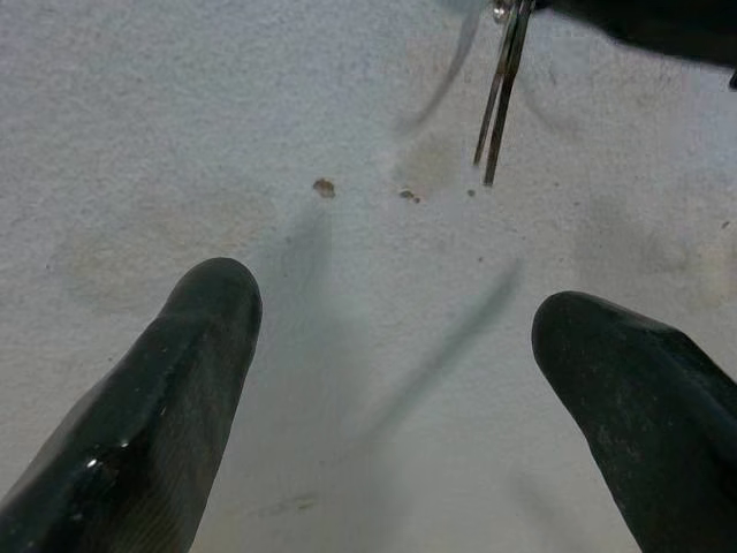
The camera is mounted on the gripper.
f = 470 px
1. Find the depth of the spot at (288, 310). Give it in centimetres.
18.8 cm
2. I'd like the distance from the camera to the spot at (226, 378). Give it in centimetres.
8.1 cm
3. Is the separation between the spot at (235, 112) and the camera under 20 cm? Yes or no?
yes
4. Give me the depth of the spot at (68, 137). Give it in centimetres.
13.9 cm
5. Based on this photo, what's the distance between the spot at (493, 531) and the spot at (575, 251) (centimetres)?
21.1 cm
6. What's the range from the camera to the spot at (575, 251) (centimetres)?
20.3 cm
